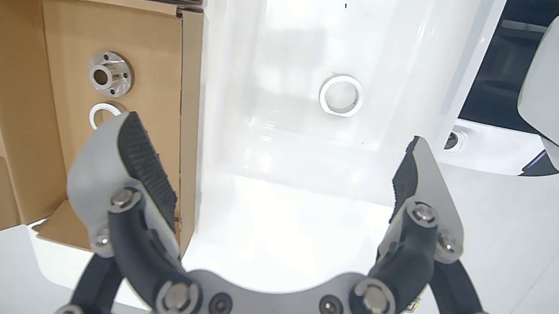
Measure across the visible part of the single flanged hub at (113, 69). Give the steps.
True span: about 4.9 cm
Edge pixels: (99, 91), (123, 56)
Span in pixels = sqrt((123 - 99)^2 + (91 - 56)^2) = 42 px
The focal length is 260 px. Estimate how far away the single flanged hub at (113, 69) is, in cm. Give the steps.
Depth = focal length * true span / span in pixels = 260 * 4.9 / 42 = 30.3 cm
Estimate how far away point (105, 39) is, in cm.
30.4
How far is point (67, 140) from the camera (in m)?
0.360
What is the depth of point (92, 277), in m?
0.073
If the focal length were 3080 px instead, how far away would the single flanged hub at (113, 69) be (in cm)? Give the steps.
Depth = focal length * true span / span in pixels = 3080 * 4.9 / 42 = 359.3 cm
